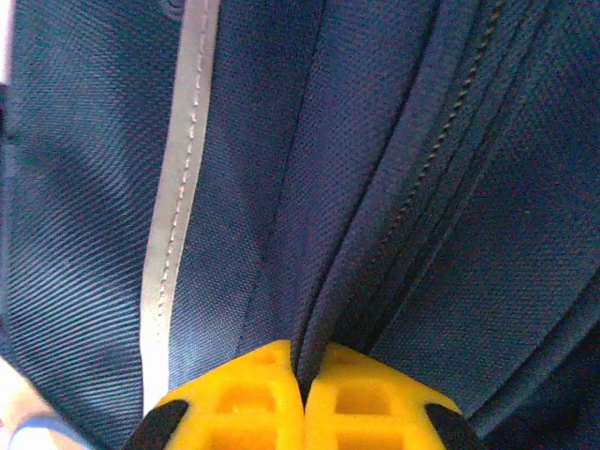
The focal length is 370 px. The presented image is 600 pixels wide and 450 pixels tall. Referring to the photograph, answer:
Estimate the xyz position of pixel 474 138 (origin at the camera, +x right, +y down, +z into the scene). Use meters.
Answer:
(0.034, -0.017, 0.072)

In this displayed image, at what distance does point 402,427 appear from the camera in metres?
0.057

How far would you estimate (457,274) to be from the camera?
0.089 meters

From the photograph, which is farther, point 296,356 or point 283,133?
point 283,133

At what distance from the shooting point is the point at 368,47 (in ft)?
0.225

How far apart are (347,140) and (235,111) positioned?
0.153 ft

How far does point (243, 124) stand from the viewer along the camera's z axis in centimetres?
10.6

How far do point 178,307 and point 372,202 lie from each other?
90mm

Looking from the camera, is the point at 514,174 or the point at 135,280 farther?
the point at 135,280

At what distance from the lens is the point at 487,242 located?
0.086 meters

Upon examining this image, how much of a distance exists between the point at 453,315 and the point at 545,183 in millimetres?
37

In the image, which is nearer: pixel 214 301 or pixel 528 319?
pixel 528 319

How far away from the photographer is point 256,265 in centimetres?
11.5

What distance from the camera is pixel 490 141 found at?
74 millimetres

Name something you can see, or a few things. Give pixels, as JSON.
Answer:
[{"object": "large navy-blue fabric student bag", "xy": [94, 207]}]

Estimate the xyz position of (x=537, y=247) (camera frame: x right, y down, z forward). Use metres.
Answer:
(0.055, 0.005, 0.084)

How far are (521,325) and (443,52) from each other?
6.7 cm

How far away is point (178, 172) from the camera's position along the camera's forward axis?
115 mm
